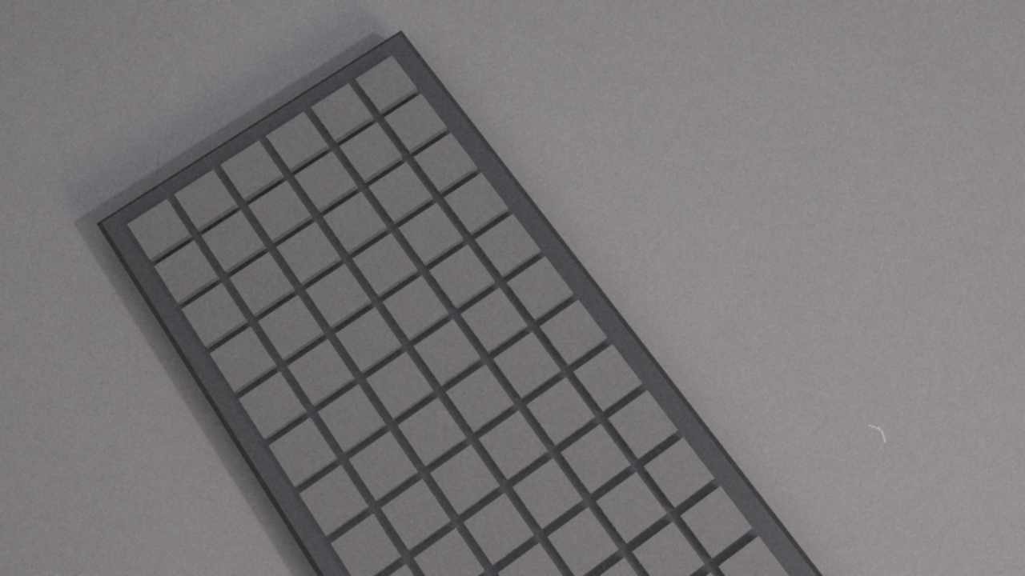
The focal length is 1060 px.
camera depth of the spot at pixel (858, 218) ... 14.9 inches.
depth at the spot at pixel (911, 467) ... 13.8 inches.
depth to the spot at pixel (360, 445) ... 13.6 inches.
